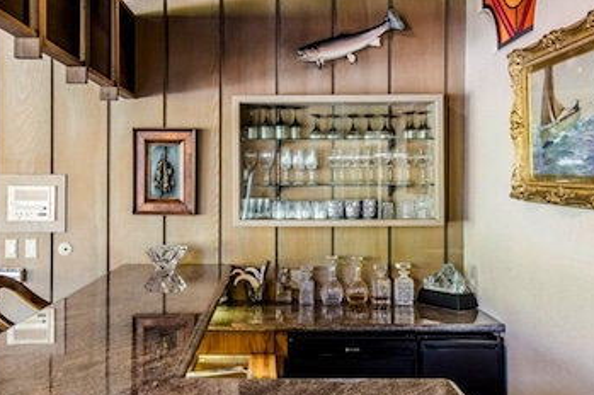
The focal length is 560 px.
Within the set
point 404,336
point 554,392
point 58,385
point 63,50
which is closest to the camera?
point 58,385

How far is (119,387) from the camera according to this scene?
129cm

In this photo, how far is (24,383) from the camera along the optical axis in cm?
130

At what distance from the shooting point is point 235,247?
3365mm

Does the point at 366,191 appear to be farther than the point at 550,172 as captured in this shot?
Yes

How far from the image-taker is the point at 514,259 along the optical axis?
284 cm

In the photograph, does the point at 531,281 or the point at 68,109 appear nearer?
the point at 531,281

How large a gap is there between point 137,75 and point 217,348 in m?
1.65

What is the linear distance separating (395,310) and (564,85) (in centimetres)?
153

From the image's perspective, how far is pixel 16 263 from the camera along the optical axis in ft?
10.6

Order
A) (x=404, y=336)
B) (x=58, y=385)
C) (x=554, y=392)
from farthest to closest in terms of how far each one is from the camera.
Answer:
(x=404, y=336), (x=554, y=392), (x=58, y=385)

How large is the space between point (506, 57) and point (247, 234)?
1.71 m

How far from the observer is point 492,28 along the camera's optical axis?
3.07 metres

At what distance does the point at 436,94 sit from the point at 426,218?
0.74m

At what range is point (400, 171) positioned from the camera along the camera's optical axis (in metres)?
3.41

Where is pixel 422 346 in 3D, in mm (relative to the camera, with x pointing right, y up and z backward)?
(641, -767, -2977)

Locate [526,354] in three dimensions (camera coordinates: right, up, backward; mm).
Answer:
(1066, -734, -2740)

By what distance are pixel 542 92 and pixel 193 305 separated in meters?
1.71

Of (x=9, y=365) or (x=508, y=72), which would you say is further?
(x=508, y=72)

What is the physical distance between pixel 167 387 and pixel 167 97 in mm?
2308

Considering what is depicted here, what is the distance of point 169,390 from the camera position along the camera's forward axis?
1.28 metres

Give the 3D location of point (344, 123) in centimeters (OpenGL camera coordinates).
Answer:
(28, 45, -338)

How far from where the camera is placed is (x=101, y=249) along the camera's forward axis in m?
3.29
